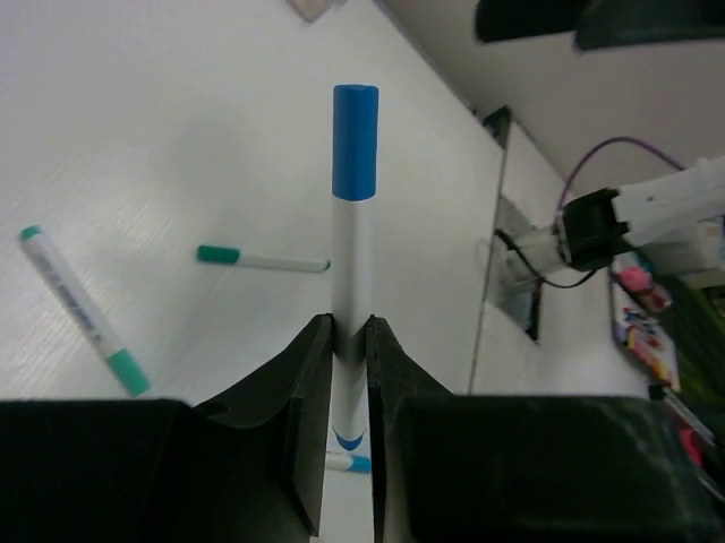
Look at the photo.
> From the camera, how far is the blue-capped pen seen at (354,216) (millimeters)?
125 millimeters.
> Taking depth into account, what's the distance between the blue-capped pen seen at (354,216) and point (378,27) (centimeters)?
58.6 centimeters.
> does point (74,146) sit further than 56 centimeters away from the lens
No.
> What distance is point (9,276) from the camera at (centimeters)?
25.9 centimeters.
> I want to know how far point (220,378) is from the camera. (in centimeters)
32.4 centimeters.
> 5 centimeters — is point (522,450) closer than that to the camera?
Yes.
